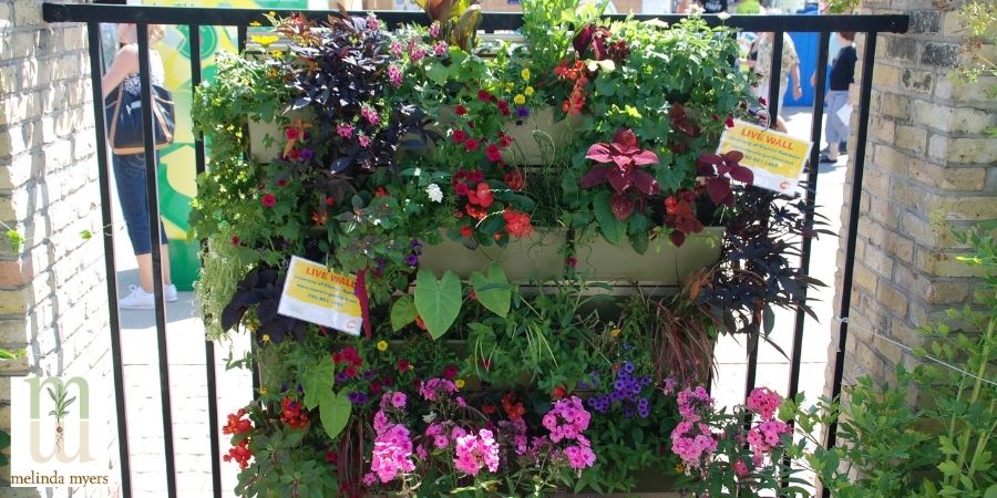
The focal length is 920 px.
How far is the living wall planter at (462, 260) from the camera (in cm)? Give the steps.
Edge pixels: (418, 267), (563, 252)
True size ~ 35.2 cm
Size in pixels = sqrt((563 - 418)**2 + (267 - 252)**2) = 146 px
Depth = focal length * true size / size in pixels = 920 * 35.2 / 146 = 221.8 cm
